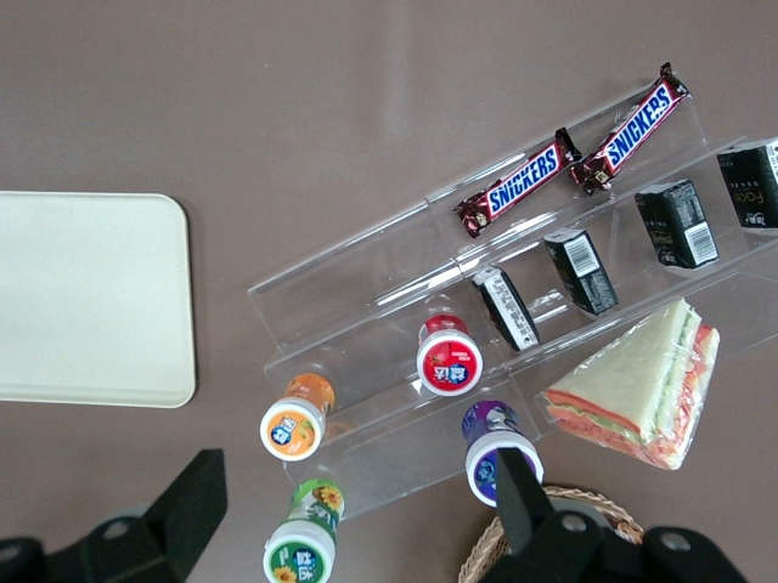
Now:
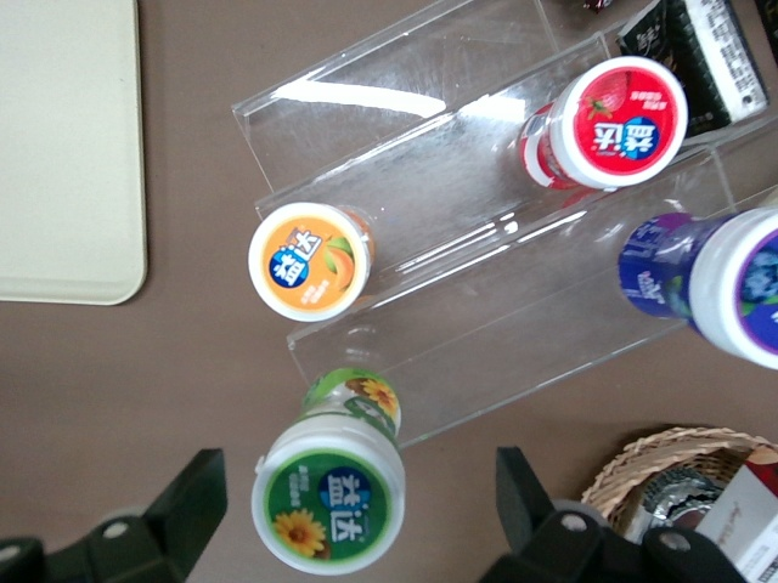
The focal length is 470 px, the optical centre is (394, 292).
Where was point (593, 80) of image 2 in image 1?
[433, 346]
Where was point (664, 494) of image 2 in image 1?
hidden
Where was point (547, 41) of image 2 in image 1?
[451, 242]
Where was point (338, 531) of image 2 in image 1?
[302, 575]
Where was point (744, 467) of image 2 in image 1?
hidden
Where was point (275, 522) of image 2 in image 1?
[274, 572]
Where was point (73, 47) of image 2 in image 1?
[147, 247]
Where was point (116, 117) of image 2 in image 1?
[174, 289]
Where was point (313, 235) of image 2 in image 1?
[292, 420]
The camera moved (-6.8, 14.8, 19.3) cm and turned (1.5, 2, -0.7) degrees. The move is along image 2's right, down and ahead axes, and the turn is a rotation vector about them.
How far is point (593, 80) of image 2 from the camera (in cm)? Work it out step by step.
Match in image 1: (433, 346)
Lens distortion: small
With the camera's turn undone = (433, 346) rotated by (-1.5, -2, 0.7) degrees = (416, 359)
Shift in y = 359 − 80 = 279 px
Pixels from centre = 359 − 292 = 67 px
Depth = (focal length × move down − pixels from centre × move ahead) / shift = (470 × 14.8 − 67 × 19.3) / 279 = (6956 − 1293.1) / 279 = 5662.9 / 279 = 20.3 cm
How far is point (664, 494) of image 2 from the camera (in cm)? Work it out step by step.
Match in image 1: hidden, so can't triangulate
Depth ≈ 33.2 cm
